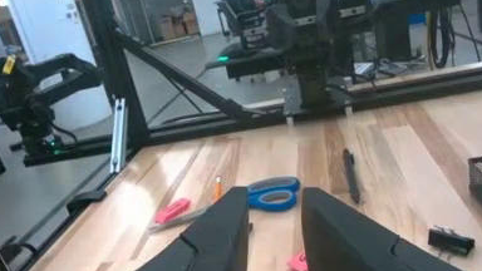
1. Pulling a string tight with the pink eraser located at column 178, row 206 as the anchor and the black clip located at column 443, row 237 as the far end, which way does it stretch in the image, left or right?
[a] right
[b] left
a
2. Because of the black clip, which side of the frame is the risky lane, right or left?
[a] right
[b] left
a
